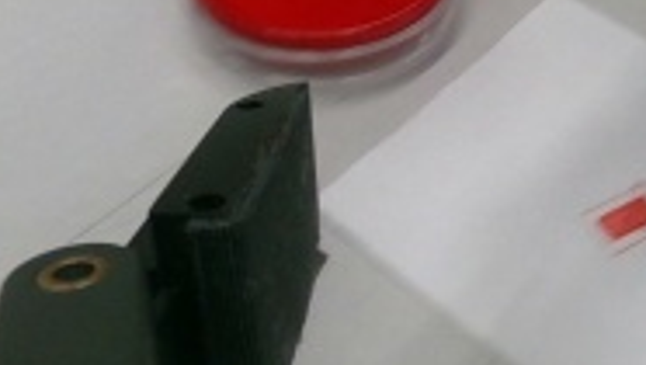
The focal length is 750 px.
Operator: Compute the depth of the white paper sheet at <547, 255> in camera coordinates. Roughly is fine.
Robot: Approximately 7 inches
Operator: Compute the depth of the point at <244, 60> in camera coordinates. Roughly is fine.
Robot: Approximately 8 inches
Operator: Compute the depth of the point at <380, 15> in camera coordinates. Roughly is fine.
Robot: Approximately 8 inches
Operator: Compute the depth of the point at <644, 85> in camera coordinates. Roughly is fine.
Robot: Approximately 8 inches
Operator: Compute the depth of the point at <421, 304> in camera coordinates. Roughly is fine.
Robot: Approximately 6 inches
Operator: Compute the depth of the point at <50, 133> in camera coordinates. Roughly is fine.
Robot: Approximately 8 inches
